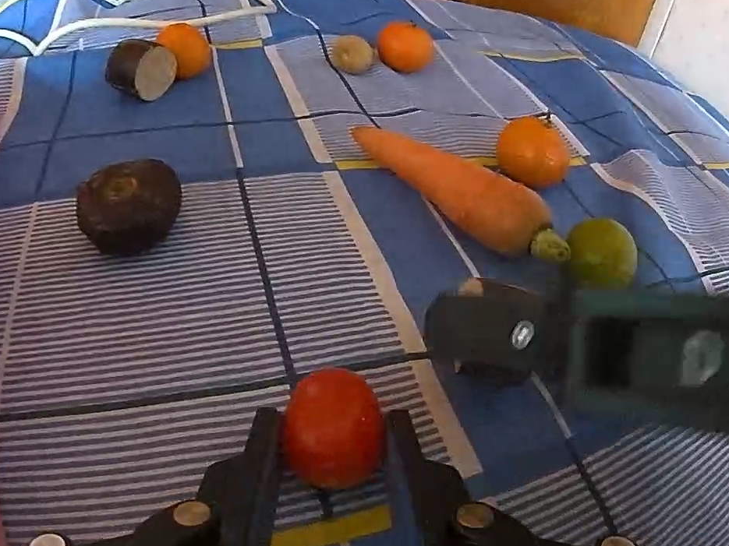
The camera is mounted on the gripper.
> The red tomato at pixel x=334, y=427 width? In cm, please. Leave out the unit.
2.4
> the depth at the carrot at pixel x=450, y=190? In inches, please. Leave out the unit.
7.4
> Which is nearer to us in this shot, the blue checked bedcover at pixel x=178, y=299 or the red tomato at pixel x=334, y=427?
red tomato
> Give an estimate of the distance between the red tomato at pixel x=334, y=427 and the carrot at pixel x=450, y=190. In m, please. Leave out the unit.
0.119
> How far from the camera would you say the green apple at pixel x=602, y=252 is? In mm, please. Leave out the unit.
164
